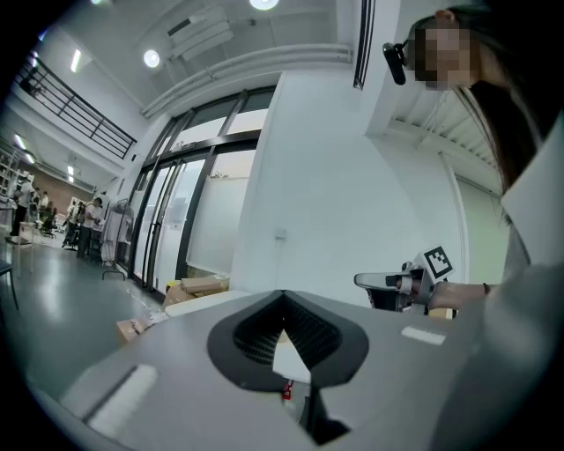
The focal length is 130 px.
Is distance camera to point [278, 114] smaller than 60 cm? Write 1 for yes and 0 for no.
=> 0
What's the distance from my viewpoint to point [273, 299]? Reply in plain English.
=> Point [273, 299] sits about 9.3 cm away.
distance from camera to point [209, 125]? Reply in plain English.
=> Roughly 236.1 cm.
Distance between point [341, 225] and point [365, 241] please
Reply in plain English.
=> I get 22.3 cm.
